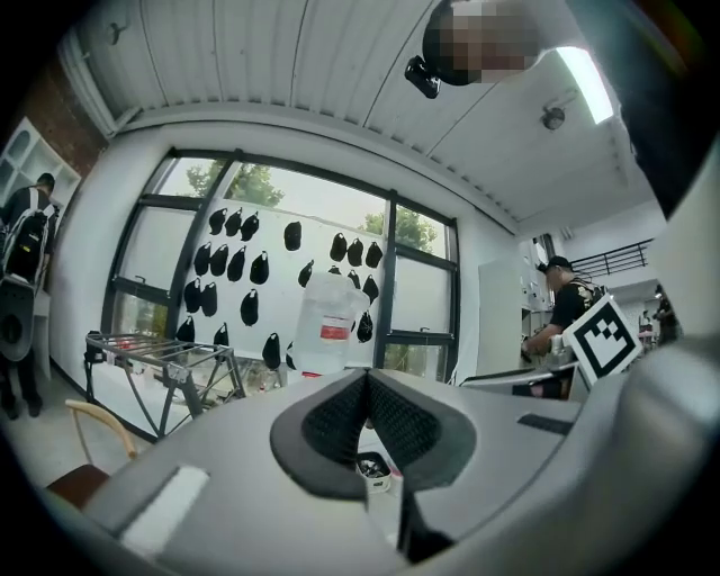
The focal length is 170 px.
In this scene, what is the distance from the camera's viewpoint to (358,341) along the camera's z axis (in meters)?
1.36

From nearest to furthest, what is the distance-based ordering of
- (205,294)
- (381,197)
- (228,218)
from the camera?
(205,294) → (228,218) → (381,197)

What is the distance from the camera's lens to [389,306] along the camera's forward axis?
1.45 meters

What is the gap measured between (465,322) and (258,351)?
75.83 inches

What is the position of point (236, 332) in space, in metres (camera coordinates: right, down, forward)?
(-0.930, 0.341, 1.076)

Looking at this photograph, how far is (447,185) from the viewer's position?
1569 mm

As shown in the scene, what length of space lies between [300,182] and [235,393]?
68.58 inches

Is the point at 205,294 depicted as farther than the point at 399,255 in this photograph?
No

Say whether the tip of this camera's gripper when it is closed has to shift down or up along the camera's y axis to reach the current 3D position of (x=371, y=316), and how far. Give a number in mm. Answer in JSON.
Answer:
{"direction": "down", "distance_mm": 202}

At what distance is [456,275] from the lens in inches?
69.73

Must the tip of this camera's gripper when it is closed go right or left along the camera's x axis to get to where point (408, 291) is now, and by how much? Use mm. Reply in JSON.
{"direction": "right", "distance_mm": 441}

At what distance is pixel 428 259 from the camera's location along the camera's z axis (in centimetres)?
168.3

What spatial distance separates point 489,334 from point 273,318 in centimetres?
185.5

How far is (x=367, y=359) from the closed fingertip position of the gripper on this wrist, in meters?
1.38

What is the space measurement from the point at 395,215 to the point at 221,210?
1.61 m

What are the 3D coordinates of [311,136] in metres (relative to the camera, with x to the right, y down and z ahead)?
(-0.448, -1.328, 1.177)

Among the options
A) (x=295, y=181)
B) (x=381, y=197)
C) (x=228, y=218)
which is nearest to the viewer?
(x=228, y=218)

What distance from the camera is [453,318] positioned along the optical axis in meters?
1.68

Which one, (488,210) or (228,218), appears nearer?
(228,218)

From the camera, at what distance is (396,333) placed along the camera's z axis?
56.19 inches

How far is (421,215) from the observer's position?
73.36 inches

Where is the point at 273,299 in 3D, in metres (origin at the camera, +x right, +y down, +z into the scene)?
(-0.670, 0.100, 1.208)

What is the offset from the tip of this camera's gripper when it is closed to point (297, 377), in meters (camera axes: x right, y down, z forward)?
(-0.298, 0.357, 0.576)

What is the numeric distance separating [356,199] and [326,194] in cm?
29.7

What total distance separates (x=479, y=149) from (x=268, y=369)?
9.045 feet

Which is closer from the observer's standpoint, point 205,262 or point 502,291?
point 205,262

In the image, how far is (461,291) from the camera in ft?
5.63
